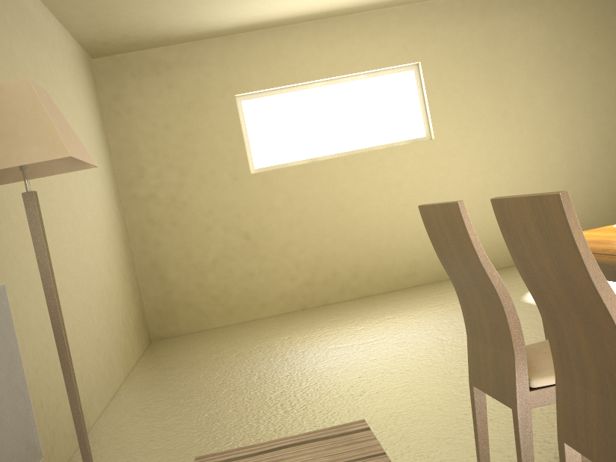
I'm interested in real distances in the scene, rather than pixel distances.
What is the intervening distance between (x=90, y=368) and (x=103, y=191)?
7.07 ft

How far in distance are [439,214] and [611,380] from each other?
772mm

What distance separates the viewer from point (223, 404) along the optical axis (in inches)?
158

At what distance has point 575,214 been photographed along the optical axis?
130 centimetres

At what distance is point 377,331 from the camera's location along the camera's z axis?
17.3 feet

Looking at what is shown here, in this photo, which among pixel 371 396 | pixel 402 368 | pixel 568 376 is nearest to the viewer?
pixel 568 376

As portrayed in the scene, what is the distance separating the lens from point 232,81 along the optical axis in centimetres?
699

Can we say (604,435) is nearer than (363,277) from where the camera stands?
Yes

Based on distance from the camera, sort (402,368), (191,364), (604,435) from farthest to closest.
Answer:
(191,364), (402,368), (604,435)

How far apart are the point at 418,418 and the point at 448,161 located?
4.55 meters

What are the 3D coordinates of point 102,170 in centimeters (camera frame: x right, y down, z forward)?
(-191, -57, 615)

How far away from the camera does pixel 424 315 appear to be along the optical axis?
5.55 meters

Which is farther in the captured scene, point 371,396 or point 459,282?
point 371,396

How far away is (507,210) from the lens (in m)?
1.56

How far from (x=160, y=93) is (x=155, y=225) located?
4.52ft

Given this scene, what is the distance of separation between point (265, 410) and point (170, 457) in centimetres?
66

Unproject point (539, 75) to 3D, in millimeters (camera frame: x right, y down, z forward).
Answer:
(2533, -1697, 7345)

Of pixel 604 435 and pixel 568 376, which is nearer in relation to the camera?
pixel 604 435

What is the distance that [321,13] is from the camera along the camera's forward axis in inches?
271

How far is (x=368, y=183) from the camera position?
23.5ft

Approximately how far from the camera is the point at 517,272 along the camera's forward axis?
687 centimetres

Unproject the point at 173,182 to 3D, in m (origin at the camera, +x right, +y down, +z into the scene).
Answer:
(-1.41, -0.50, 6.93)

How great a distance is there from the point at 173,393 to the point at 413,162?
3864 millimetres
